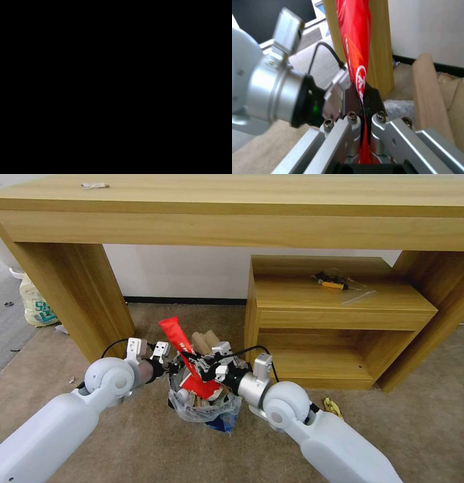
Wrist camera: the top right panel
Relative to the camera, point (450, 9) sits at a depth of 0.71m.
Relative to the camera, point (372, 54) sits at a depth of 0.73m.
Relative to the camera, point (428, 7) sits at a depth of 0.80m.
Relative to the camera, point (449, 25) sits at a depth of 0.75m.
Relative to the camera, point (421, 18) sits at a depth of 0.87m.
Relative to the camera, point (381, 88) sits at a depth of 0.86m.
